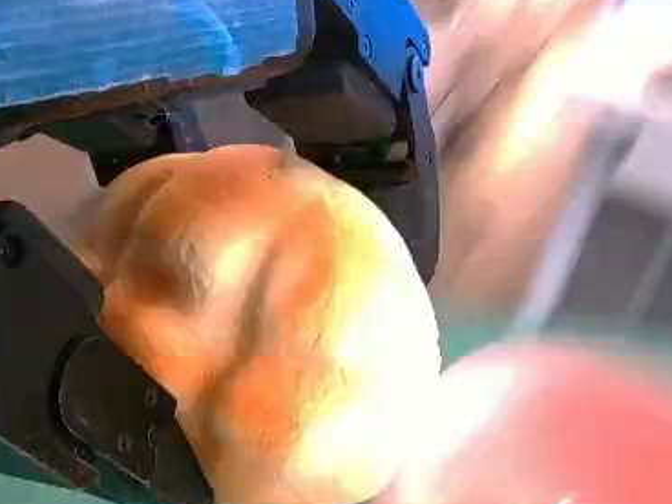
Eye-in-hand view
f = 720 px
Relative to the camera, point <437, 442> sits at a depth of 12 inches.
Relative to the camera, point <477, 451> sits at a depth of 13 inches.
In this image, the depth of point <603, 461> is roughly 13 inches.
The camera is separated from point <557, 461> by 13 inches.
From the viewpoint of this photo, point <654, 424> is 13 inches away.
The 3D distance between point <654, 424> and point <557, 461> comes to 2 inches.
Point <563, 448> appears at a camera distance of 13 inches.
